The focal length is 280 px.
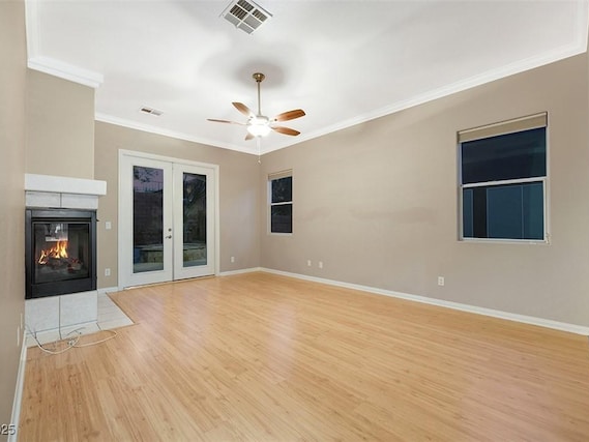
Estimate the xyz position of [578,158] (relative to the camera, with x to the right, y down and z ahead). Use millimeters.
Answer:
(2976, -652, 3011)

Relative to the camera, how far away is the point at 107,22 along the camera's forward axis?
2.58 meters

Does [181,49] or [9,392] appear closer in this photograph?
[9,392]

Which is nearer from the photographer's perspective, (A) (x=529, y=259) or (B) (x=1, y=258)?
(B) (x=1, y=258)

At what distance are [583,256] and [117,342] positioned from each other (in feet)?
15.9

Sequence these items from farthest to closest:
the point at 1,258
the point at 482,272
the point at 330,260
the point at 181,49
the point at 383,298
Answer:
the point at 330,260
the point at 383,298
the point at 482,272
the point at 181,49
the point at 1,258

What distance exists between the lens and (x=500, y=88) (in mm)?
3511

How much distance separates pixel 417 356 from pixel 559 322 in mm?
1901

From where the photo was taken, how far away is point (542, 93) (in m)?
3.24

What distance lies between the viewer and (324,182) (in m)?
5.58

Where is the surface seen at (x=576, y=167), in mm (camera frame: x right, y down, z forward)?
(2972, -569, 3028)

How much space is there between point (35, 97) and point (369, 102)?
429cm

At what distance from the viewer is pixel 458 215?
3861mm

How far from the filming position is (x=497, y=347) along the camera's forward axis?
2.70 metres

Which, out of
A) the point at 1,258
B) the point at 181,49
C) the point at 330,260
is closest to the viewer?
the point at 1,258

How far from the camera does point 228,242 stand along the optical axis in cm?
642

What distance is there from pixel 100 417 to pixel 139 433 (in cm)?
33

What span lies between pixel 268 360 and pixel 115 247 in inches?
152

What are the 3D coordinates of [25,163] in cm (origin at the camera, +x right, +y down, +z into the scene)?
(-279, -60, 282)

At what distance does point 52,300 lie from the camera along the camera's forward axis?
292 centimetres

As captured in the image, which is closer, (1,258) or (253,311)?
(1,258)

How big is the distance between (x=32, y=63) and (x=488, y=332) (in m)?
5.77

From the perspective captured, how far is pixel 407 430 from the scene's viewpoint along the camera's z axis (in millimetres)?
1613
